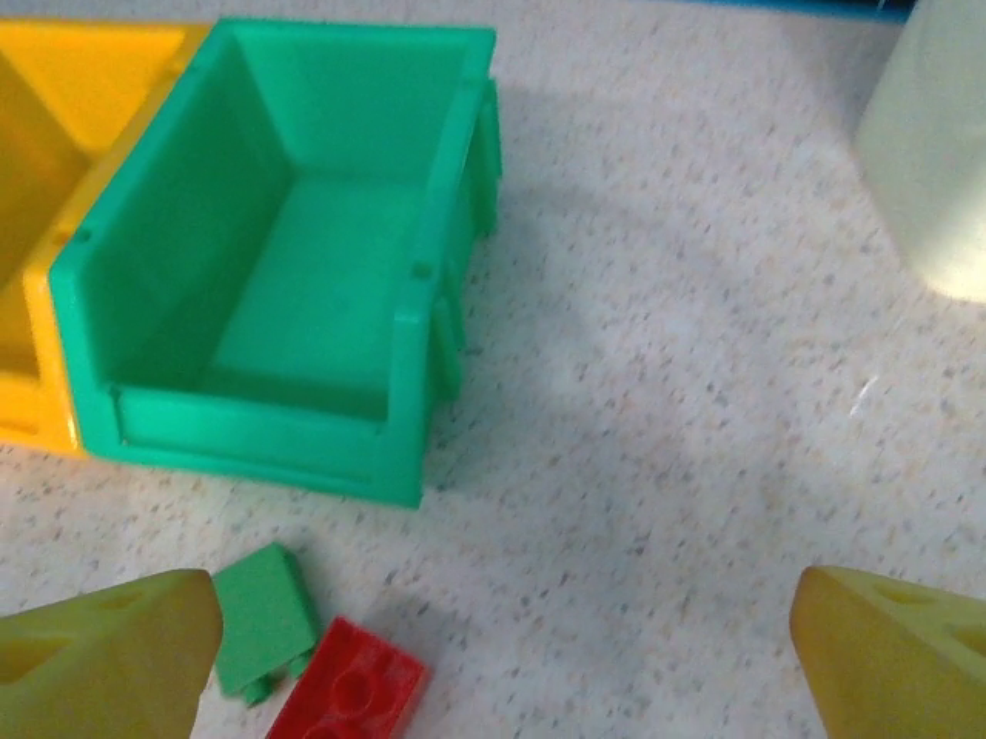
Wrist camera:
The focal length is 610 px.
Suppose the green lego at 271,627 gets nudged to the right in the picture; would it end up more centred?
yes

Would at least one of these be false in the camera view: 'the red lego at 361,685 is left of the gripper', 'the gripper is right of the red lego at 361,685'?
no

